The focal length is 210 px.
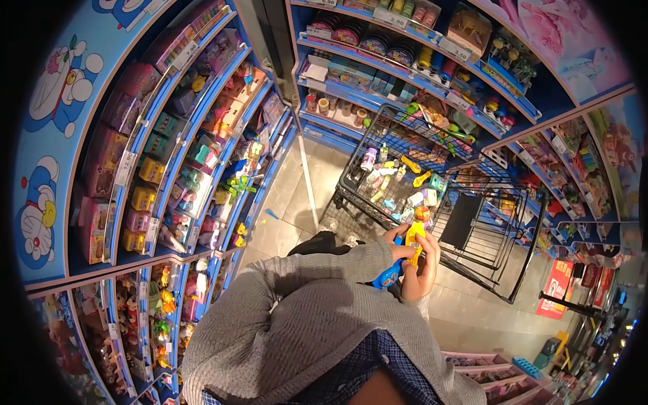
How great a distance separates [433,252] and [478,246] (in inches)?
22.67

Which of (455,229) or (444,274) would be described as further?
(444,274)

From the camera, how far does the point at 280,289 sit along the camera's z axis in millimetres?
359

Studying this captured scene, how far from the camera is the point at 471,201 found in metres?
0.813

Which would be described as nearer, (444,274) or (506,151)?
(506,151)

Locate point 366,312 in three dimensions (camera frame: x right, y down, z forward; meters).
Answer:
(0.052, 0.141, 0.237)

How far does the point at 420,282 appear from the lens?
32.2 cm

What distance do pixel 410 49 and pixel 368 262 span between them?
0.664 meters

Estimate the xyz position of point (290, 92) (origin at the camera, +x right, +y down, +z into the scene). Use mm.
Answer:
(-280, -881, 1498)

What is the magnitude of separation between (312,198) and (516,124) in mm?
1273

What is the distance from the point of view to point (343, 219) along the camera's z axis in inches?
56.57

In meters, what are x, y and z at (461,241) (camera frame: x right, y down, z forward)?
(0.607, 0.175, 0.774)

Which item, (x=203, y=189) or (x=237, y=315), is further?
(x=203, y=189)

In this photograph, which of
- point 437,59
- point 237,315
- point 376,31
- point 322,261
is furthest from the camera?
point 376,31

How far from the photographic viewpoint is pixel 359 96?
0.830 meters

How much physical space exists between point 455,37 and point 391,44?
0.229 metres

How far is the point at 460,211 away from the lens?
0.858 m

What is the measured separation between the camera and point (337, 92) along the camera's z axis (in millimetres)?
841

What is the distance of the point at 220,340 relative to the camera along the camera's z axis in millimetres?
152

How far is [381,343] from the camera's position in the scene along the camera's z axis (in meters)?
0.188

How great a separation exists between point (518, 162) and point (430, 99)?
649mm

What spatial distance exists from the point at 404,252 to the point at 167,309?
1107 mm

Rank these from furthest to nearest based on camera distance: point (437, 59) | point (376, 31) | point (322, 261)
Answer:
point (376, 31) → point (437, 59) → point (322, 261)
